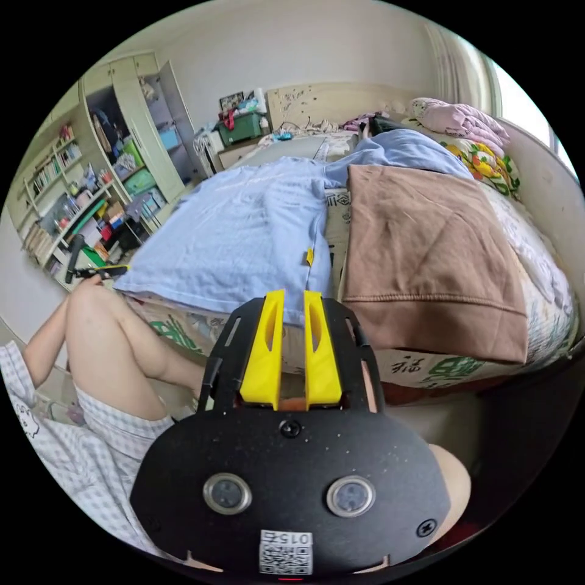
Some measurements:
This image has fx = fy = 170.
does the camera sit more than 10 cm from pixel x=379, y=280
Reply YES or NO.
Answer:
YES
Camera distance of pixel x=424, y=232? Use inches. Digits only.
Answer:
8.2
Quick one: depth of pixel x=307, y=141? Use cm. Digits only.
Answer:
105.3
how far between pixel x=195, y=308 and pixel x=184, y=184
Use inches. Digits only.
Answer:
126.5
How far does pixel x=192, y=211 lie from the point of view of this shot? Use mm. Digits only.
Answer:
525
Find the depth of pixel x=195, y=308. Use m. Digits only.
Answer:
0.317
